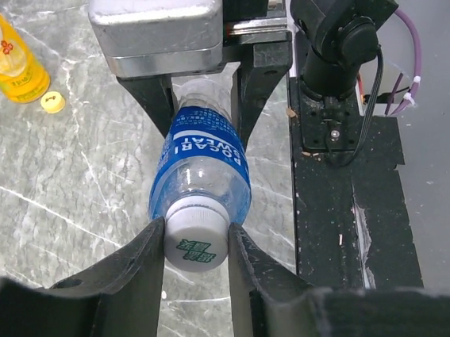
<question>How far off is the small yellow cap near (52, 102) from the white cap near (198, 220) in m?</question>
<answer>0.393 m.</answer>
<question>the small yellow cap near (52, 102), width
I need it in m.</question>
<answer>0.031 m.</answer>
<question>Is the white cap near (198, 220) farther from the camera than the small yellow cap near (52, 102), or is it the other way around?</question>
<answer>The small yellow cap.</answer>
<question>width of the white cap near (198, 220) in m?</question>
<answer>0.027 m.</answer>
